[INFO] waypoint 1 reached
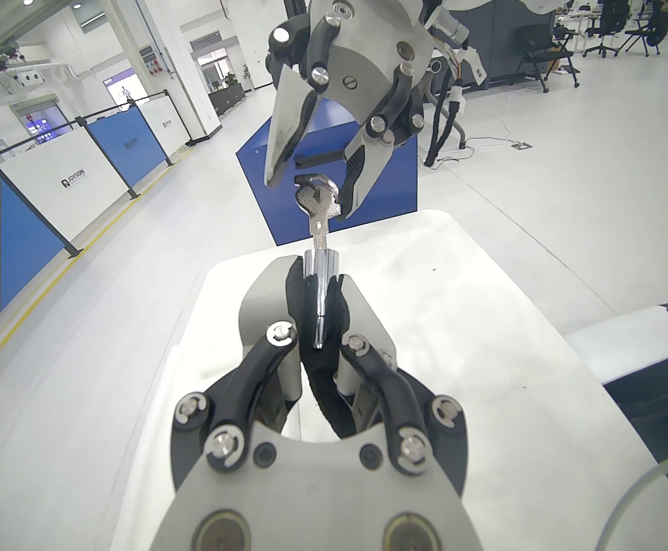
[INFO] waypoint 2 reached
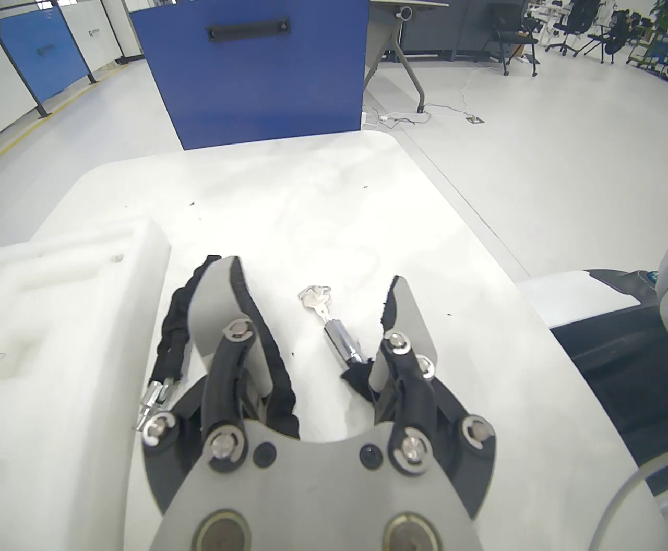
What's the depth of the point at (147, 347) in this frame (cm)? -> Roughly 22.2 centimeters from the viewpoint.
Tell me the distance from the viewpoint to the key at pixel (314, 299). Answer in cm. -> It's roughly 25.0 centimeters from the lens.
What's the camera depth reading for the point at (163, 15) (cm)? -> The point at (163, 15) sits about 37.9 centimeters away.
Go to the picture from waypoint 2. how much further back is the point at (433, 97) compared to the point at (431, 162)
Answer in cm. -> The point at (433, 97) is 75.6 centimeters farther back.
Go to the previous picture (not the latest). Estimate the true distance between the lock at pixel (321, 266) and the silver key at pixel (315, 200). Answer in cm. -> Looks like 3.7 centimeters.
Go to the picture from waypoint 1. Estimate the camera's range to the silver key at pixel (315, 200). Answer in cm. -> Maybe 13.3 centimeters.
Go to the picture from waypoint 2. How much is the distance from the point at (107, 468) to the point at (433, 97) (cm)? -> roughly 319.7 centimeters
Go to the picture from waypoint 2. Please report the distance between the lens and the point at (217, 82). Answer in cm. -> Maybe 45.9 centimeters.
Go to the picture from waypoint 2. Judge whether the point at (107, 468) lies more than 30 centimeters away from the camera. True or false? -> False.
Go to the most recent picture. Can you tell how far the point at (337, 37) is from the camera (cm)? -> It's roughly 41.6 centimeters from the lens.
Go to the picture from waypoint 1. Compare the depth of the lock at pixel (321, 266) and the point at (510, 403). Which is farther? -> The point at (510, 403) sits farther back.
